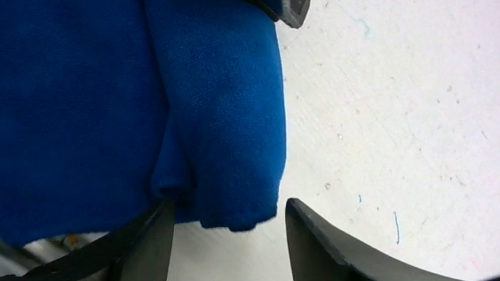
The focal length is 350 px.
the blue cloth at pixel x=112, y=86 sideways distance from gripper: 5cm left
